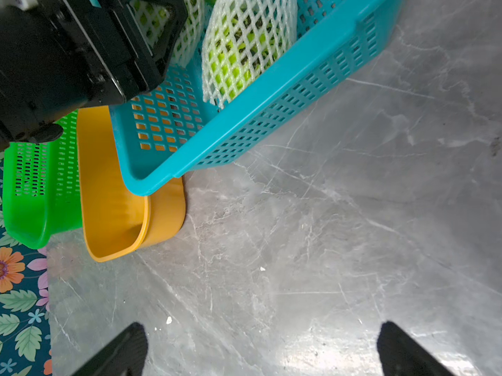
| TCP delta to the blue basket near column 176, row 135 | left by 8.6cm, up by 3.4cm and forward by 19.0cm |
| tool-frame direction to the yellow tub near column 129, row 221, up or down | down |
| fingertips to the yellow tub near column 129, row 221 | 35.2cm |
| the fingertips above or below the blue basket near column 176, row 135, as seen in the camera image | below |
